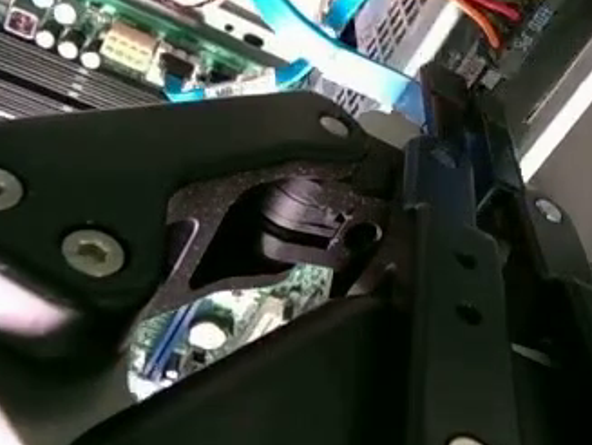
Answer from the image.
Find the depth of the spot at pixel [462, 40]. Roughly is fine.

Roughly 17 cm from the viewpoint.

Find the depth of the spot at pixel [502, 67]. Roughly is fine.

Roughly 16 cm from the viewpoint.

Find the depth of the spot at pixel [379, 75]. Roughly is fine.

Roughly 16 cm from the viewpoint.

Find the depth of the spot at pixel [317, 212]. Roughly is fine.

Roughly 11 cm from the viewpoint.

